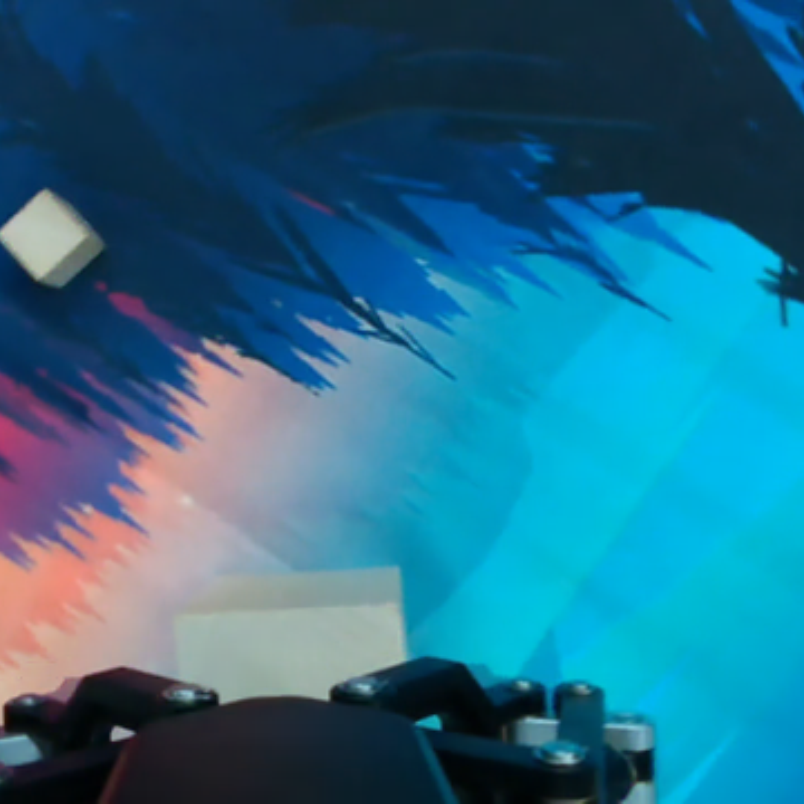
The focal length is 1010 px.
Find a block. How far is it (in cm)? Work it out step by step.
Location: (280, 635)
Edges: (177, 643), (405, 630)
Size in the image = sqrt((405 - 177)^2 + (643 - 630)^2) = 228 px
Physical size: about 5.9 cm
Distance from the camera = focal length * physical size / size in the image = 1010 * 5.9 / 228 = 26.1 cm
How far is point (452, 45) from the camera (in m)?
0.311
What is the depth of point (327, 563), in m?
0.318
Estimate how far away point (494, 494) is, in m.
0.312
